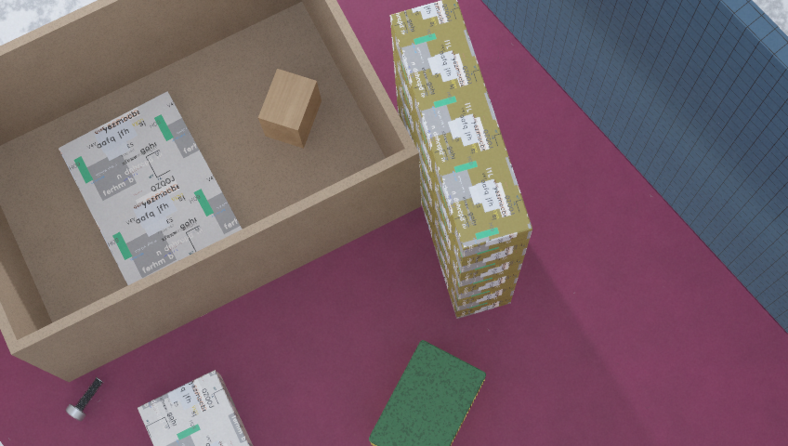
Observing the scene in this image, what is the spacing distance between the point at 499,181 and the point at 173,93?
459mm

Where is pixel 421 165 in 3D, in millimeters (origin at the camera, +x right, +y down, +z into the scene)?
(24, -50, 1103)

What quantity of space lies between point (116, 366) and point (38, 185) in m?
0.20

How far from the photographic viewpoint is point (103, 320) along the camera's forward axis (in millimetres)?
1077

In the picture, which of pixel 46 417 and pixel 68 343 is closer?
pixel 68 343

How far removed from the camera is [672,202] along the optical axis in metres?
1.40

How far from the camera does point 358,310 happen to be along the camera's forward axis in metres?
1.22

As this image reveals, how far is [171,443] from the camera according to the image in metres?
1.15

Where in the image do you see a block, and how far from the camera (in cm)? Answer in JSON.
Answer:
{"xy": [290, 108], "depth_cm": 120.9}

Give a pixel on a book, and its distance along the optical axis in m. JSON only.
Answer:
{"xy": [149, 189], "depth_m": 1.237}

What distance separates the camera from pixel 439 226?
1100 mm

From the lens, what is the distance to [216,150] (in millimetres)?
1258

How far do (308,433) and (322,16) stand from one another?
39.4 cm

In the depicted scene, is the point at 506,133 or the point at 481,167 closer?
the point at 481,167

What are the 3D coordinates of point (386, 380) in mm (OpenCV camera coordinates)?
(-8, 150, 1197)

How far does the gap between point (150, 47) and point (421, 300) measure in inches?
14.27

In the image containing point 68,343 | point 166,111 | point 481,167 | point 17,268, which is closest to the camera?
point 481,167

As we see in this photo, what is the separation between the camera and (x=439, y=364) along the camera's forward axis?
3.813ft

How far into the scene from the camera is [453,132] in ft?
3.14
